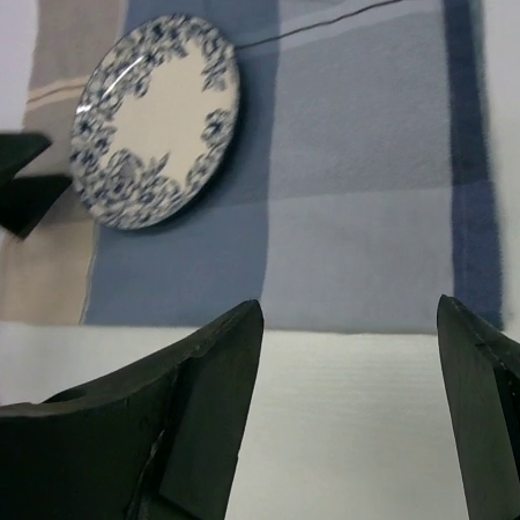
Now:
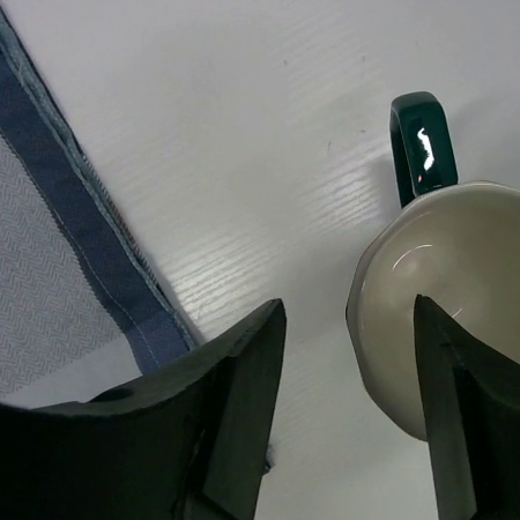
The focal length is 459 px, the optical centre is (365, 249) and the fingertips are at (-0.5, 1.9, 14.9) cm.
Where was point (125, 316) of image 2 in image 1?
[459, 175]
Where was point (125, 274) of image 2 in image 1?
[475, 145]
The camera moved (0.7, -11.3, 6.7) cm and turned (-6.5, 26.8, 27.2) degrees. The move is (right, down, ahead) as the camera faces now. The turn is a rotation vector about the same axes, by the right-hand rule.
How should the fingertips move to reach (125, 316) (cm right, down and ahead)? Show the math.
Same point in image 1: (459, 175)
Lens distortion: small
Without the rotation = (459, 175) rotated by (6.5, -26.8, -27.2) degrees = (187, 133)
Disparity in y = 133 − 316 = -183 px
Pixels from centre = 133 − 249 = -116 px
Depth = (focal length × move down − pixels from centre × move ahead) / disparity = (459 × (-11.3) − (-116) × 6.7) / (-183) = (-5186.7 − (-777.2)) / (-183) = -4409.5 / (-183) = 24.1 cm
Right of the camera = (x − centre x) × depth / focal length = (125 − 365) × 24.1 / 459 = -12.6 cm
Down from the camera = (y − centre y) × depth / focal length = (316 − 249) × 24.1 / 459 = 3.5 cm
From the fingertips = (right, down, depth) − fingertips = (-12.6, 3.5, 24.1) − (-0.5, 1.9, 14.9) = (-12.1, 1.6, 9.2) cm
Would the fingertips close on that exact spot? no
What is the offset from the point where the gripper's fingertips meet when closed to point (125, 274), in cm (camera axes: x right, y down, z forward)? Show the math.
Same point in image 1: (475, 145)
Lens distortion: small
Without the rotation = (475, 145) rotated by (6.5, -26.8, -27.2) degrees = (187, 97)
Disparity in y = 97 − 274 = -177 px
Pixels from centre = 97 − 249 = -152 px
Depth = (focal length × move down − pixels from centre × move ahead) / disparity = (459 × (-11.3) − (-152) × 6.7) / (-177) = (-5186.7 − (-1018.4)) / (-177) = -4168.3 / (-177) = 23.5 cm
Right of the camera ≈ -12.4 cm
Down from the camera ≈ 1.3 cm
From the fingertips = (right, down, depth) − fingertips = (-12.4, 1.3, 23.5) − (-0.5, 1.9, 14.9) = (-11.9, -0.6, 8.6) cm
Would the fingertips close on that exact spot? no
